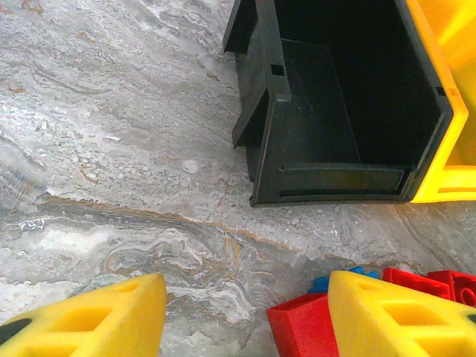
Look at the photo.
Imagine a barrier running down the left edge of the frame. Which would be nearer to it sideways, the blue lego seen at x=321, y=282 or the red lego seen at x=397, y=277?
The blue lego
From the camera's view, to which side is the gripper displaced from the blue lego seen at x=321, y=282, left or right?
Left
